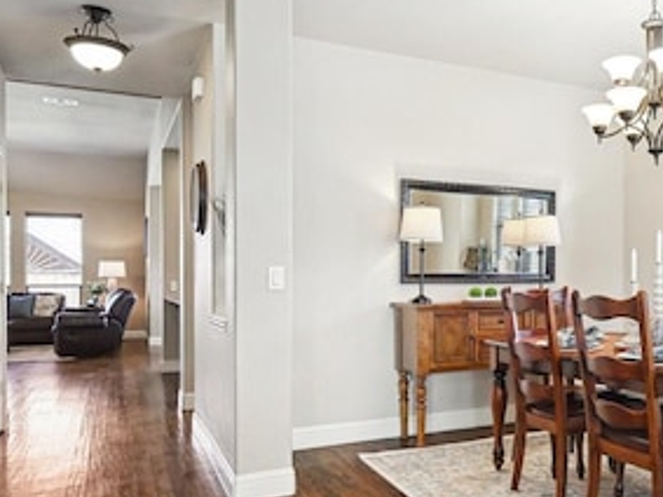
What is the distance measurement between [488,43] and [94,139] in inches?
288

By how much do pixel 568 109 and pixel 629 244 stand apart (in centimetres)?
122

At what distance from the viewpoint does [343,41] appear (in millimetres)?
4616

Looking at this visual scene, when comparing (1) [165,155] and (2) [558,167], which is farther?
(1) [165,155]

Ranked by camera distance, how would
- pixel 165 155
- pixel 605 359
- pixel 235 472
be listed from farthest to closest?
1. pixel 165 155
2. pixel 235 472
3. pixel 605 359

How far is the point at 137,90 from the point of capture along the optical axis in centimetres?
606

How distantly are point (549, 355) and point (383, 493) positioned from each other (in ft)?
3.81

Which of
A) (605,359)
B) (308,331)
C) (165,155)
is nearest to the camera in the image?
(605,359)

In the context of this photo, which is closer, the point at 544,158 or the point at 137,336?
the point at 544,158

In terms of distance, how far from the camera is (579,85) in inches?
205

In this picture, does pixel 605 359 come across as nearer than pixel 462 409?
Yes

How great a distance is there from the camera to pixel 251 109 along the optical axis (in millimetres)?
3527

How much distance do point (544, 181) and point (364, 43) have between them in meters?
1.72

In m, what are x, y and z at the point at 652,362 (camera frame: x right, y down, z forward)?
(1.17, 0.42, 2.27)

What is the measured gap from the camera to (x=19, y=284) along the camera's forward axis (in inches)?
502

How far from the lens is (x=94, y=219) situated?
1304 cm

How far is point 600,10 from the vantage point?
3.73 meters

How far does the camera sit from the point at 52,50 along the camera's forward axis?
5137mm

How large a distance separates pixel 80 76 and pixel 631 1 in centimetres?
416

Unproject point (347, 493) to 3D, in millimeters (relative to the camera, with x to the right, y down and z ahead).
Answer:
(102, 1249, 3445)

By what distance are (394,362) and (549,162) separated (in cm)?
200

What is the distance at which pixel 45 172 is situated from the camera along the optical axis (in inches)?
491

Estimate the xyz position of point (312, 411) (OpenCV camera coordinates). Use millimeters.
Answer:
(-91, 1074, 4518)
